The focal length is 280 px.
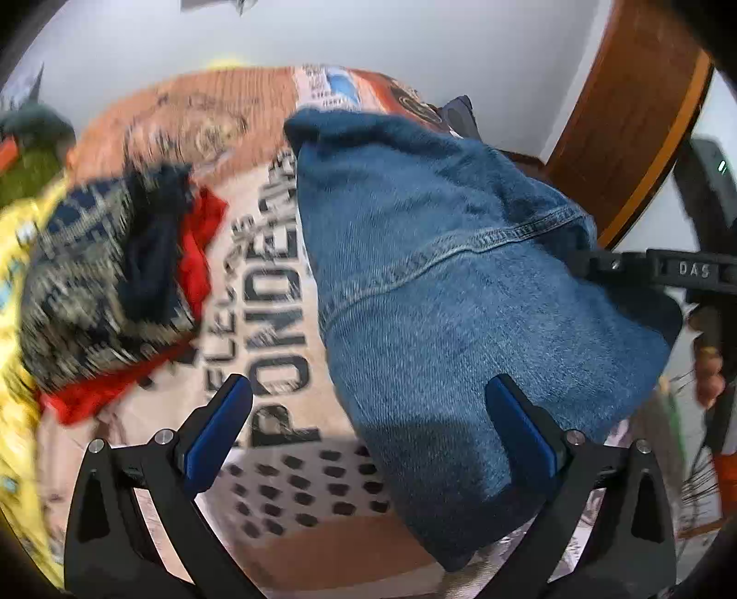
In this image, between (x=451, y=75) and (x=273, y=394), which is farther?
(x=451, y=75)

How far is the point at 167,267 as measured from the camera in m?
0.161

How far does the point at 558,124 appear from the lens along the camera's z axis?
1406mm

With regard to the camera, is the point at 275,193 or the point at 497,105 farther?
the point at 497,105

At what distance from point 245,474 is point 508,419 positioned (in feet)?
0.437

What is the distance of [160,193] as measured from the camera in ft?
0.541

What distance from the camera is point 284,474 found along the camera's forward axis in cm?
12.3

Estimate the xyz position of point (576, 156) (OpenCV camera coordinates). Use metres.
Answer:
(1.421, -0.966, 1.360)

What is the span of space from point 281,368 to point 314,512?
0.088 m

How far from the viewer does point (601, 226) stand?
131.7 cm

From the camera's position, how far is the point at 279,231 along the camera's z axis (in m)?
0.213

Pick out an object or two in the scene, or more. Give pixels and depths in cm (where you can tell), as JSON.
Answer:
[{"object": "jeans", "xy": [461, 295]}, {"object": "wooden door", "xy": [631, 115]}, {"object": "printed bedspread", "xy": [277, 286], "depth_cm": 18.9}]

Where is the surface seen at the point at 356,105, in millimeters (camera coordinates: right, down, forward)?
(-21, -310, 377)

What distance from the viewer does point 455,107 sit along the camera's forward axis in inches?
44.43

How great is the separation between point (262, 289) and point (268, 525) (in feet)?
0.493

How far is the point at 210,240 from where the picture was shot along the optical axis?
0.243 m

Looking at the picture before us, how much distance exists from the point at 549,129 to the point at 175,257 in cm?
230.9
